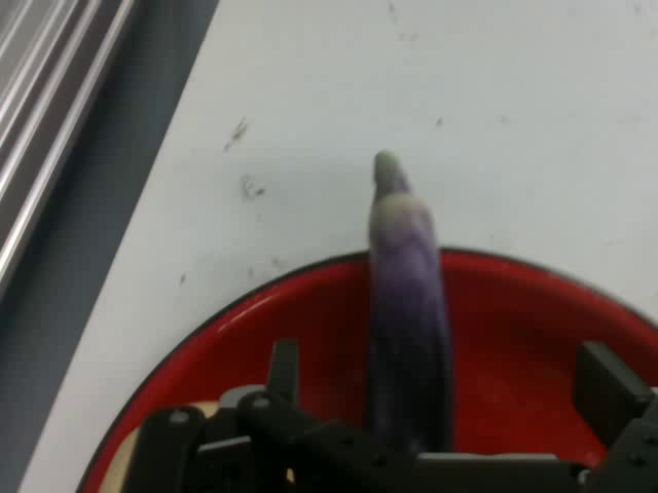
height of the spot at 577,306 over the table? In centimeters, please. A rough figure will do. 3 cm
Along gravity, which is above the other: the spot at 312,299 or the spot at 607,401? the spot at 607,401
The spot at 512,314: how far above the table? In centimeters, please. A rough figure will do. 2 cm
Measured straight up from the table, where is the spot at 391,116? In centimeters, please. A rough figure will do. 0 cm
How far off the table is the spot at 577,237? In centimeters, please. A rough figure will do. 0 cm
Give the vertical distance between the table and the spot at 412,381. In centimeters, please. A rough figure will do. 5 cm
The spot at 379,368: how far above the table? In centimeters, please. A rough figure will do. 5 cm
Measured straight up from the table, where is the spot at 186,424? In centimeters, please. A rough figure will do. 14 cm
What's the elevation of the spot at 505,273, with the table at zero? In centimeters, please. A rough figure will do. 3 cm
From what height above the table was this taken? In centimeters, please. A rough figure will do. 25 cm
